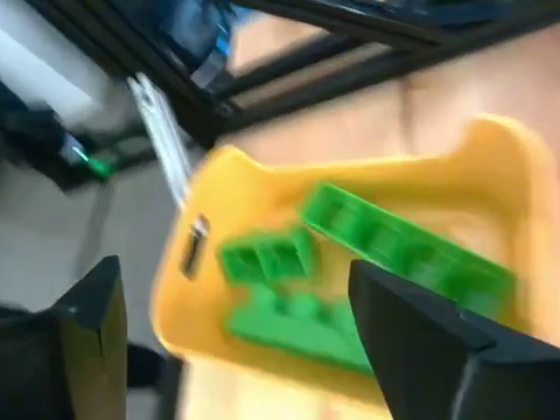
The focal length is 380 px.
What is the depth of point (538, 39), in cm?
25.4
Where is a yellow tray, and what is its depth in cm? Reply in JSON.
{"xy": [478, 193], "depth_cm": 21.6}
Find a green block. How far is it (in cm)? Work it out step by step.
Location: (392, 243)
Opposite edges: (307, 199), (506, 299)
Apparent size = √((506 - 307)² + (299 - 199)²) = 223 px
Physical size ≈ 11.8 cm
Depth = focal length · physical size / apparent size = 380 · 11.8 / 223 = 20.1 cm
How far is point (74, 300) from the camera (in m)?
0.078
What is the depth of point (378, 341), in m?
0.091
